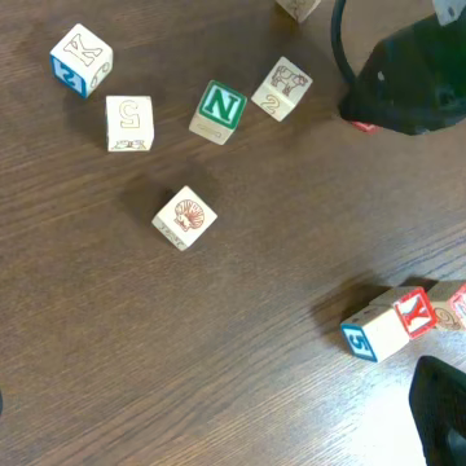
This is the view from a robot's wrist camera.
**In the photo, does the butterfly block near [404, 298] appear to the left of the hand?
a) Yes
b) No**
b

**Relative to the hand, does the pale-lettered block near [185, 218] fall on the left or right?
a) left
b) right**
a

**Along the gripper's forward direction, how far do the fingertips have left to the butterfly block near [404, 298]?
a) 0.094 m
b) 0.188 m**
b

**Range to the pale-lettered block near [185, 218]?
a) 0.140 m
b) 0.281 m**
b

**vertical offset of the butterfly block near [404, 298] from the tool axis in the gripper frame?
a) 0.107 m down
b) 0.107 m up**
a

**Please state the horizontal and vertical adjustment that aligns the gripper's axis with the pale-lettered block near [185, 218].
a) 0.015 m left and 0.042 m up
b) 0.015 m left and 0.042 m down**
b

